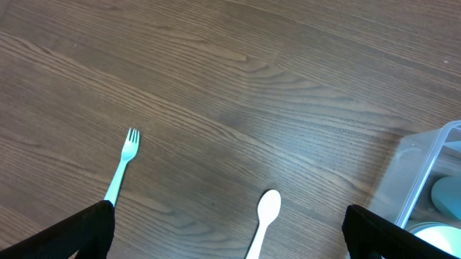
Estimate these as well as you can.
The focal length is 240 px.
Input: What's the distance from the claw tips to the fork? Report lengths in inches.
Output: 13.3 inches.
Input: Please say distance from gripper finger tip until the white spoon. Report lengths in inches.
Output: 11.2 inches.
